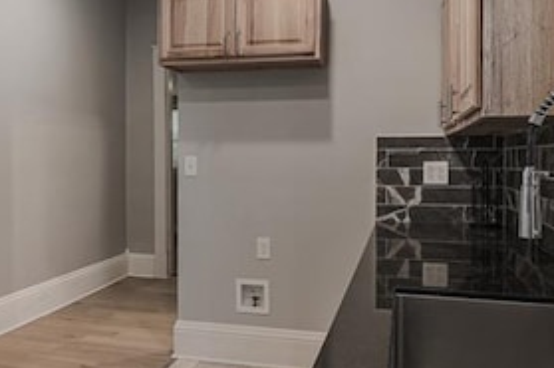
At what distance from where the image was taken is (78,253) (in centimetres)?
460

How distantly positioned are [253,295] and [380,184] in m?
0.94

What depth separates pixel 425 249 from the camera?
6.86 feet

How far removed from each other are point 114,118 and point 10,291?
2013 millimetres

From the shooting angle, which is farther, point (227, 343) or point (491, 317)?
point (227, 343)

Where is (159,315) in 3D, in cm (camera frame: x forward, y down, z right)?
(420, 96, -88)

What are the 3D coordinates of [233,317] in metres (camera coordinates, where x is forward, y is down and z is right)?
(3.28, 0.75, -0.26)

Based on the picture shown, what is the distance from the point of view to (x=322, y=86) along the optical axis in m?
3.15

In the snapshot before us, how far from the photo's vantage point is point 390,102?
311cm

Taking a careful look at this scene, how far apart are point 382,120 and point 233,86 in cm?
84

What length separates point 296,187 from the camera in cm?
321

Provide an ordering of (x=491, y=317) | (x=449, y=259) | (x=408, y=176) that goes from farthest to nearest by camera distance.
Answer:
(x=408, y=176), (x=449, y=259), (x=491, y=317)

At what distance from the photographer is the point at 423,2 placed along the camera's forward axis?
10.0ft

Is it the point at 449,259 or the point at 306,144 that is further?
the point at 306,144

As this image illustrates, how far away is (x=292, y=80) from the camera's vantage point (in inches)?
125

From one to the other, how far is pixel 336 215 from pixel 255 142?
604mm

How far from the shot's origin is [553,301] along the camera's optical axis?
135 cm

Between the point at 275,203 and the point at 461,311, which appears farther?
the point at 275,203

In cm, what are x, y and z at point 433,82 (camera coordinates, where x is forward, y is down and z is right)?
(306, -53, 79)

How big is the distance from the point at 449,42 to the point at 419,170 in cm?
85

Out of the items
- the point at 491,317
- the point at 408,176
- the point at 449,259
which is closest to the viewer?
the point at 491,317

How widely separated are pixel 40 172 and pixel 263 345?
6.94ft

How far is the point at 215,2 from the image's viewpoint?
2.92m
